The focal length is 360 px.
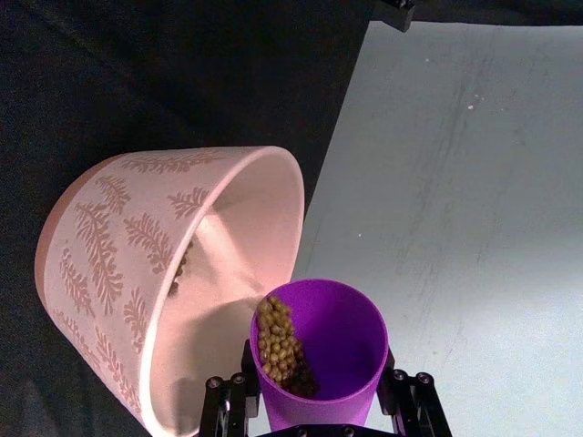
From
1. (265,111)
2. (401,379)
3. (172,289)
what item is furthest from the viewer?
(265,111)

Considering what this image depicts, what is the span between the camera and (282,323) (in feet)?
0.524

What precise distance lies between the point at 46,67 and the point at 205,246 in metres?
0.128

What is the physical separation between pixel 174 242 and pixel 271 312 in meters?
0.062

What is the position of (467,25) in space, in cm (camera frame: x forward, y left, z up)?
(76.5, -38.1, 41.8)

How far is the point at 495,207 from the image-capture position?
0.703 m

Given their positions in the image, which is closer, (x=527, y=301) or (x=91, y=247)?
(x=91, y=247)

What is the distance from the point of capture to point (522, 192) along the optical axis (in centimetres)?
69.3

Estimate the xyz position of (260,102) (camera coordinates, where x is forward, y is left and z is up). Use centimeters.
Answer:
(29.1, 2.4, 9.5)

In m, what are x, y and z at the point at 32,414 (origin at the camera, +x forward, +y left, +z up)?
(0.179, 0.130, -0.098)

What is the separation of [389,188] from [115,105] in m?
0.663

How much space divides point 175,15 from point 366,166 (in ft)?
2.101

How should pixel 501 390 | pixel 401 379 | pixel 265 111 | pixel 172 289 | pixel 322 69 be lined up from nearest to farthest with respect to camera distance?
pixel 401 379, pixel 172 289, pixel 265 111, pixel 322 69, pixel 501 390

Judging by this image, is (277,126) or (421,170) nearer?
(277,126)

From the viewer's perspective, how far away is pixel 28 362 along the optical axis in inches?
6.61

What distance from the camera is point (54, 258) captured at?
0.142m

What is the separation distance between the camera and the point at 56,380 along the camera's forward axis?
0.610 ft

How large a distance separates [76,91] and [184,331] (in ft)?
0.447

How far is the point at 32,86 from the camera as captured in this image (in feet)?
0.437

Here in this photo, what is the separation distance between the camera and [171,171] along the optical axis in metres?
0.137

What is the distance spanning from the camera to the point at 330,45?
397 millimetres

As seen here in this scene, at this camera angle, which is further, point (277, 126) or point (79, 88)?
point (277, 126)

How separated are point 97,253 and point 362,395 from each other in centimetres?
10.7
